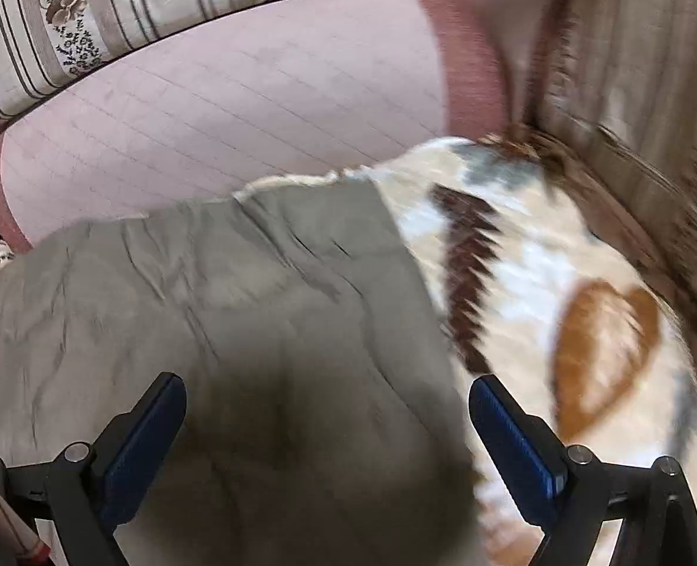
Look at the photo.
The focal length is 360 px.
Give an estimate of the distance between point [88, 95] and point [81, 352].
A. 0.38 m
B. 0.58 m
A
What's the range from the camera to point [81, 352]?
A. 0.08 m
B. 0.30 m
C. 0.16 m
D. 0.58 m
C
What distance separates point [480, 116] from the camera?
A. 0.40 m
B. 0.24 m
A
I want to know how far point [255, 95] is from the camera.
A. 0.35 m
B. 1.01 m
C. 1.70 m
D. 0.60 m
A
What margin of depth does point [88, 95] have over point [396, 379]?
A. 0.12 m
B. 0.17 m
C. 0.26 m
B
